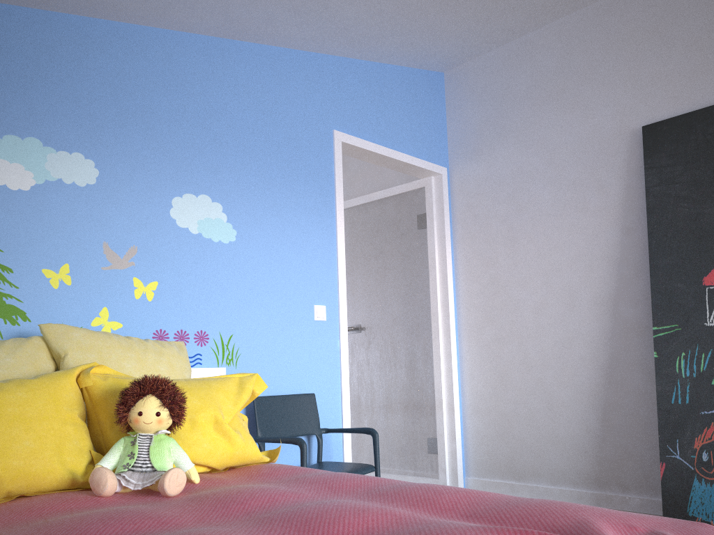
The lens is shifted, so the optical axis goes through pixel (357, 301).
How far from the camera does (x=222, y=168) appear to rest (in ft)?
9.60

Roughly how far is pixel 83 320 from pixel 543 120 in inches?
111

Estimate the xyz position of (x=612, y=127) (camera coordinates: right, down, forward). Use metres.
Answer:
(1.41, -0.97, 3.42)

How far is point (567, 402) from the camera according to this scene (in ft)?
11.5

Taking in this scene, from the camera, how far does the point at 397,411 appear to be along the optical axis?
4.24 meters

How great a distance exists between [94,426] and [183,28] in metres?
1.90

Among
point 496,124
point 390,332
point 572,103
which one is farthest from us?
point 390,332

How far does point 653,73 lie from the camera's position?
10.7ft

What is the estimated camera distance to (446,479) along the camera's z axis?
3.94 meters

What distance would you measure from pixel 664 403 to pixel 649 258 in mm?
731

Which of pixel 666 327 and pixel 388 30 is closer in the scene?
pixel 666 327

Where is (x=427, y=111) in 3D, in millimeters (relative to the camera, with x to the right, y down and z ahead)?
(472, -1271, 4119)

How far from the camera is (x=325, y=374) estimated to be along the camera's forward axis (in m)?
3.24

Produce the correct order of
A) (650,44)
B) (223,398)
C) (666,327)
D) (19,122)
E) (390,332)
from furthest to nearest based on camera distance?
(390,332) > (650,44) > (666,327) > (19,122) > (223,398)

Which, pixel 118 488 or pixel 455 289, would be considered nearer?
pixel 118 488

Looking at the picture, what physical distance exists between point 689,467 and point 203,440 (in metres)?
2.26

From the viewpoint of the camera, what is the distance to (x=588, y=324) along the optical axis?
3.45 meters

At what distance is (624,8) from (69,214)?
10.0 feet

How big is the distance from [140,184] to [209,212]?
340 mm

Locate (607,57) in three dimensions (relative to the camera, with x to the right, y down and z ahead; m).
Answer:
(1.41, -1.37, 3.46)

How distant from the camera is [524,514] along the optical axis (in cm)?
125

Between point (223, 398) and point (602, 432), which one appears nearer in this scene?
point (223, 398)

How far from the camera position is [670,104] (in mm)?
3204
